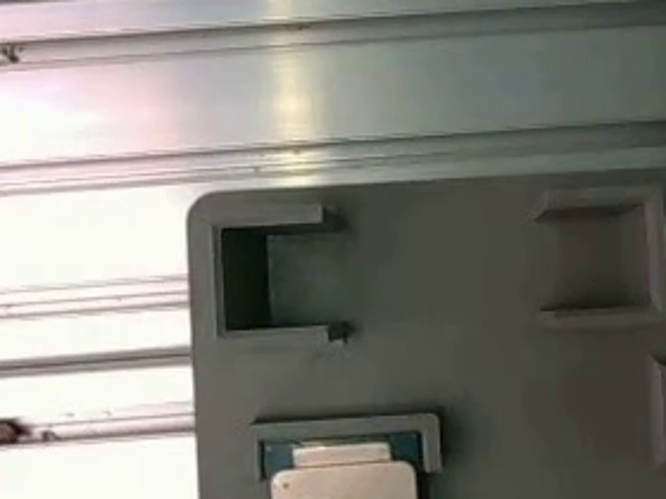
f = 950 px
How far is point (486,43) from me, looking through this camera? ~29.9 cm
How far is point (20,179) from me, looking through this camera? ~31.8 cm
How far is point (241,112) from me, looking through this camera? ~30.8 cm
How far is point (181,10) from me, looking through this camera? ~31.2 cm
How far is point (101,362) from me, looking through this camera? ~31.2 cm
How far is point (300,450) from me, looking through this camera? ~28.3 cm
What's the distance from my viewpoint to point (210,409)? ~29.9 cm
